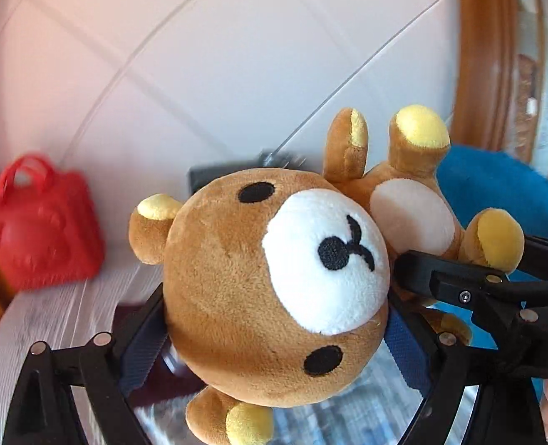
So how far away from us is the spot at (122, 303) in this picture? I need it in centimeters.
40.3 centimeters
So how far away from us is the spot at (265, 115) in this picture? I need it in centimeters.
56.8 centimeters
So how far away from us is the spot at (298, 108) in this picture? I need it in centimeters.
58.5 centimeters
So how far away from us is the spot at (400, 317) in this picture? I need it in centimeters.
8.6 centimeters
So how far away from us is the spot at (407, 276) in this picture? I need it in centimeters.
9.3 centimeters
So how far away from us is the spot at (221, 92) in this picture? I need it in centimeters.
50.6 centimeters
